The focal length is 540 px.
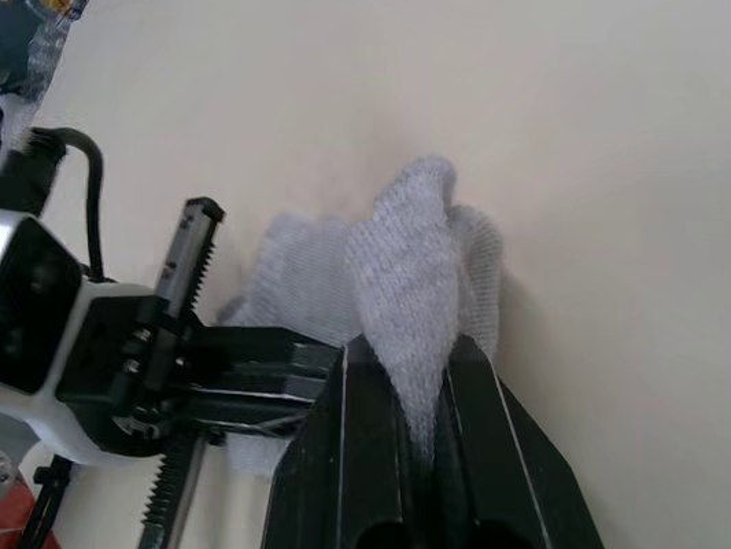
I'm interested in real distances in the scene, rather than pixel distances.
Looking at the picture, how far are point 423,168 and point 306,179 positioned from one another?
0.15m

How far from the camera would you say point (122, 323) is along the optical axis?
0.540 feet

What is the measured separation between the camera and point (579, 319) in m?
0.13

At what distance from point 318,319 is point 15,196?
0.09 metres

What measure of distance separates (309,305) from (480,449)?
104mm

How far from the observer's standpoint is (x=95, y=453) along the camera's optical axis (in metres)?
0.18

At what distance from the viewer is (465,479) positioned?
6.0cm

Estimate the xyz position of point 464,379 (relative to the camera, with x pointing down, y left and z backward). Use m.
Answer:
(0.014, -0.013, -0.070)

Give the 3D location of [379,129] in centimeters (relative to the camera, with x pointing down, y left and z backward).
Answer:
(-5.8, -0.6, -21.5)

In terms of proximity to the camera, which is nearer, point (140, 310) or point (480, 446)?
point (480, 446)

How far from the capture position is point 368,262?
0.08 m

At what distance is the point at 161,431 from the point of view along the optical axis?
176 millimetres

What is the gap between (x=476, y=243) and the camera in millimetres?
105

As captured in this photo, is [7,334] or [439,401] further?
[7,334]

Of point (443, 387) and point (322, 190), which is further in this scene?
point (322, 190)

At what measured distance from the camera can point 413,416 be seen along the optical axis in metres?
0.07

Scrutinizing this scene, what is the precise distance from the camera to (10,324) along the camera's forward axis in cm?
13.3

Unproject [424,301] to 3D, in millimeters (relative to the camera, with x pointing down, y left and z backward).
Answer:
(4, -8, -74)

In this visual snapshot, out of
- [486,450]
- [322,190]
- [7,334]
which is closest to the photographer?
[486,450]

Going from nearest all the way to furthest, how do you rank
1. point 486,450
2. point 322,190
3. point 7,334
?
point 486,450 < point 7,334 < point 322,190

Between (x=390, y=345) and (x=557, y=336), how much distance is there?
79 mm

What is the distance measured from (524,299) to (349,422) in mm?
94

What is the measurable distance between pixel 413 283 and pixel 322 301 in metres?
0.08
